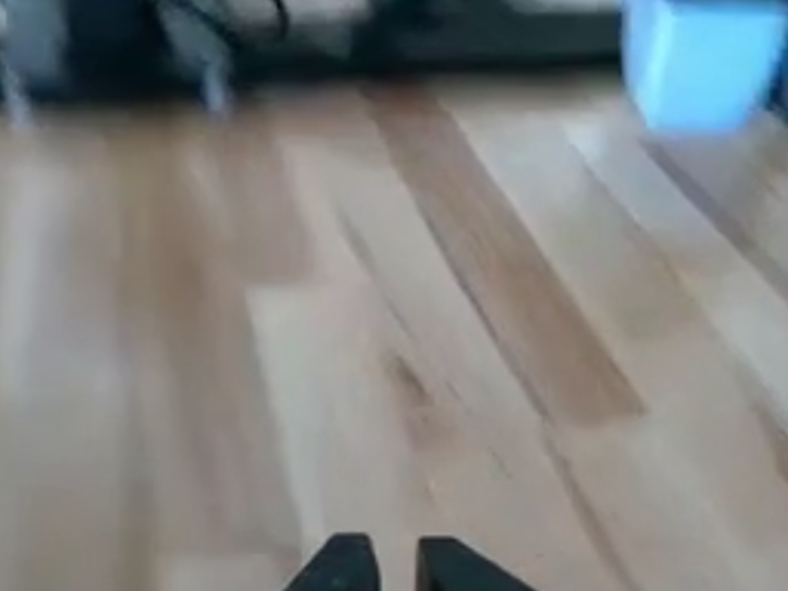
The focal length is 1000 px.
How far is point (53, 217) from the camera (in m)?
0.46
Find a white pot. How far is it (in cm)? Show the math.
Position in the image: (709, 38)
Edge pixels: (624, 48), (772, 73)
Size in pixels = √((772 − 624)² + (73 − 48)²) = 150 px
Actual size ≈ 7.7 cm
Distance from the camera = focal length × actual size / size in pixels = 1000 × 7.7 / 150 = 51.3 cm
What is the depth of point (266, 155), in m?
0.51
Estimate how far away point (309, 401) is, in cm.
35.8
